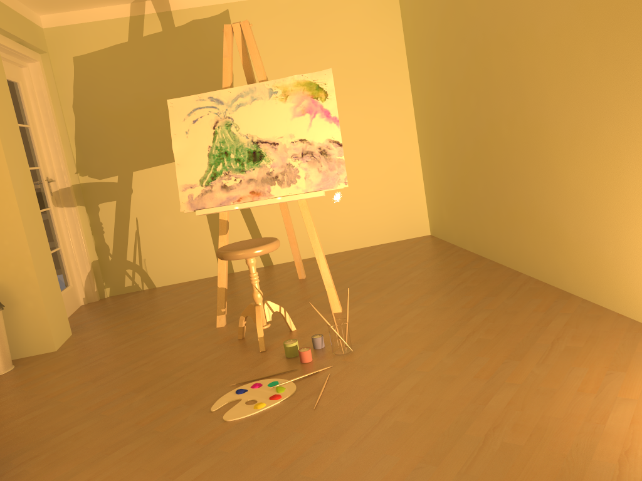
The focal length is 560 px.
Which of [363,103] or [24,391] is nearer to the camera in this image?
[24,391]

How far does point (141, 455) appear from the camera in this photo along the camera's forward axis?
2067mm

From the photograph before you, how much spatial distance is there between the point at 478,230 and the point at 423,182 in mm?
1173

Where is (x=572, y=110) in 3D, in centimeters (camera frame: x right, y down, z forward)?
(122, -63, 270)

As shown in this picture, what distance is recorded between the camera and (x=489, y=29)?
3.37 meters

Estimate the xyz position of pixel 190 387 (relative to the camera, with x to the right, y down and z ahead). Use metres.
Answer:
(-0.61, 0.69, 2.61)

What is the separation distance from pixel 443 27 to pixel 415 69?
2.54 ft

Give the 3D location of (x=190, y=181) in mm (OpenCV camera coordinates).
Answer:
(-810, -367, 3444)

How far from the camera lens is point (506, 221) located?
3.62 m

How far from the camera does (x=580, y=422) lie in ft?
5.90

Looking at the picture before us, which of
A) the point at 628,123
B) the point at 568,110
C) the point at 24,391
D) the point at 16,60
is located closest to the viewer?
the point at 628,123

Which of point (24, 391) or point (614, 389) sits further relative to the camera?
point (24, 391)

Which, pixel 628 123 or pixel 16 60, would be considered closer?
pixel 628 123

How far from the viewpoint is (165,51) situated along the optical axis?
15.4 ft

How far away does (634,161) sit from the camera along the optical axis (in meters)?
2.34

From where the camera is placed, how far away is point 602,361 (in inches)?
86.0

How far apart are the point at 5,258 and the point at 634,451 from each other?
3428 mm

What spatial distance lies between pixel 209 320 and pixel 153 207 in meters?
1.64

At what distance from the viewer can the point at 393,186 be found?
514cm

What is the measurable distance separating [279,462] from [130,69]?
12.6ft

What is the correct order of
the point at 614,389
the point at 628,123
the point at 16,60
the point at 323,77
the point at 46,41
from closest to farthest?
the point at 614,389 < the point at 628,123 < the point at 323,77 < the point at 16,60 < the point at 46,41

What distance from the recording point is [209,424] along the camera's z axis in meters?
2.22

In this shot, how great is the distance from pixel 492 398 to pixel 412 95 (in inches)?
139
